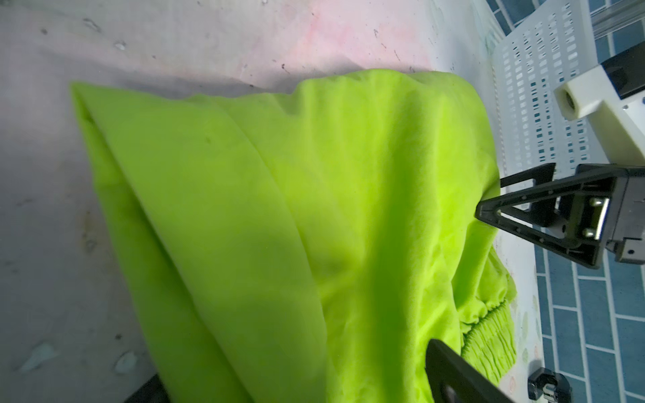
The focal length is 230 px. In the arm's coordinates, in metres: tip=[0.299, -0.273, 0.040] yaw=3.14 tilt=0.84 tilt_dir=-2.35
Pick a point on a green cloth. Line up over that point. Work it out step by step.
Green cloth: at (231, 235)
Where the gripper would land: (276, 328)
Gap right in the picture ≈ -0.032 m
Gap up in the picture ≈ 0.044 m
Picture right, in the arm's axes = (cos(yaw), sin(yaw)) = (cos(3.14), sin(3.14)) = (-1.000, 0.002)
Picture up, in the arm's axes = (-sin(yaw), cos(yaw)) = (-0.002, -1.000)
Move = gap right × picture right + gap up × picture up = -0.032 × (-1.000, 0.002) + 0.044 × (-0.002, -1.000) = (0.032, -0.044) m
Goal = tip + move = (0.299, -0.273) + (0.032, -0.044) = (0.331, -0.317) m
Distance to move = √(0.032² + (-0.044)²) = 0.054 m
Lined up before moving (within 0.02 m)? 0.054 ≥ 0.02, so no
